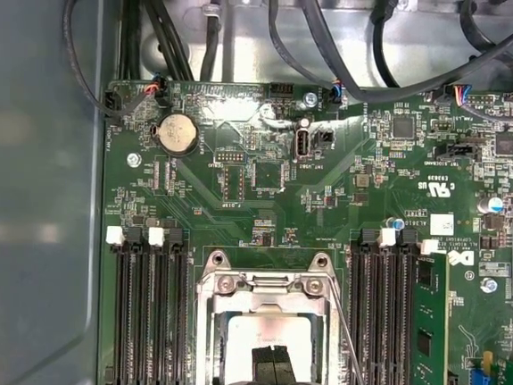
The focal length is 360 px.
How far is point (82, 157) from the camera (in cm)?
17.2
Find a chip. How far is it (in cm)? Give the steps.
Position in the image: (505, 145)
Opposite edges: (505, 132), (505, 154)
Size in the image = 154 - 132 = 22 px
Physical size ≈ 1.2 cm
Depth = focal length · physical size / size in the image = 360 · 1.2 / 22 = 19.6 cm
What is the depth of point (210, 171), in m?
0.191
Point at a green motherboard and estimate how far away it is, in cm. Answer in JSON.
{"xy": [261, 182], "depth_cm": 19.1}
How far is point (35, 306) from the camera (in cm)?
13.4
